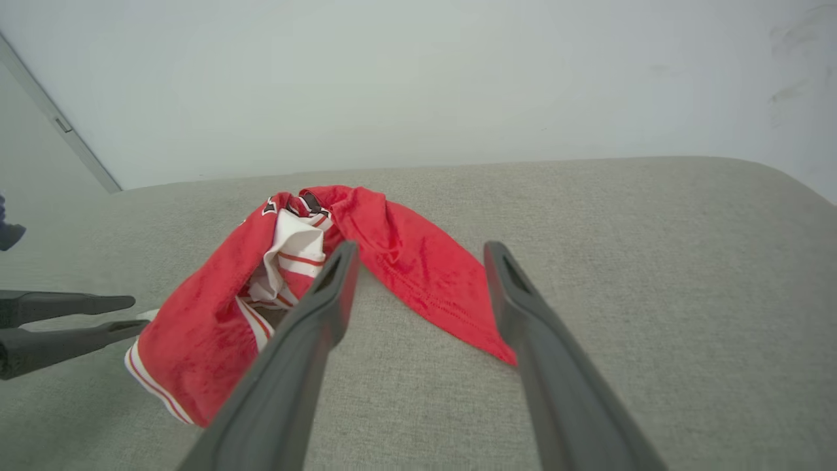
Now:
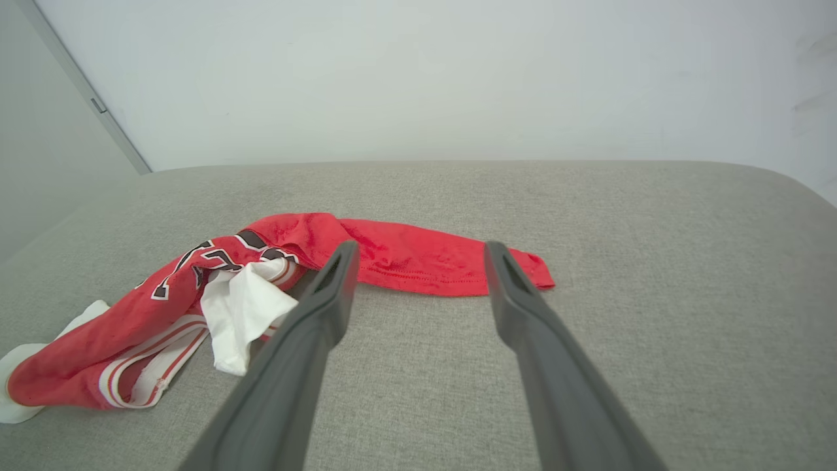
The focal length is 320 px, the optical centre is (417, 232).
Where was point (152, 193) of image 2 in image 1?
[114, 213]
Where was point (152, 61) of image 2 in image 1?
[116, 76]
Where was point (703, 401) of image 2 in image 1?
[702, 419]
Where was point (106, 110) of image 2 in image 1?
[71, 129]
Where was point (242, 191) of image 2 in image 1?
[208, 208]
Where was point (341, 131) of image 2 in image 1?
[316, 141]
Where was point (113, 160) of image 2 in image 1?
[80, 180]
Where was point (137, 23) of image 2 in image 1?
[98, 38]
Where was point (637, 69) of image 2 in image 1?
[613, 65]
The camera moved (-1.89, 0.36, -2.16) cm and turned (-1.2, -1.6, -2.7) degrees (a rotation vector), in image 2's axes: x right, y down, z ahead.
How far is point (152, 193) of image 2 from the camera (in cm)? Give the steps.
In image 1: (114, 213)
Lens distortion: too large to triangulate
Depth ≈ 51.8 cm
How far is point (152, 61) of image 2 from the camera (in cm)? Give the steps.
In image 1: (116, 76)
Lens distortion: too large to triangulate
Depth ≈ 65.3 cm
